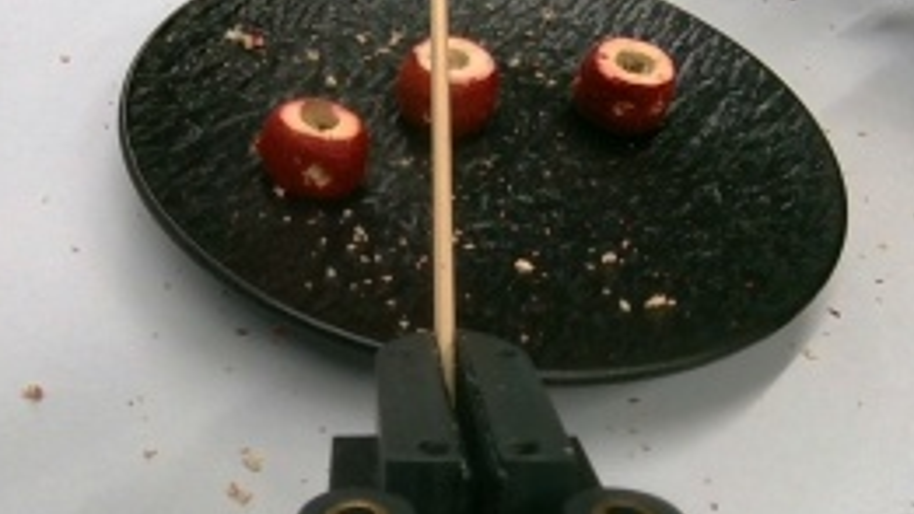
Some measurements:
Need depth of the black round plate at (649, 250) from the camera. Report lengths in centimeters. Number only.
20.6
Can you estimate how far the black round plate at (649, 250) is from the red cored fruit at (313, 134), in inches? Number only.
3.8
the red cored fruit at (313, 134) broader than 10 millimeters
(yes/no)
Yes
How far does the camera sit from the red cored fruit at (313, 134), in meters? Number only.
0.196
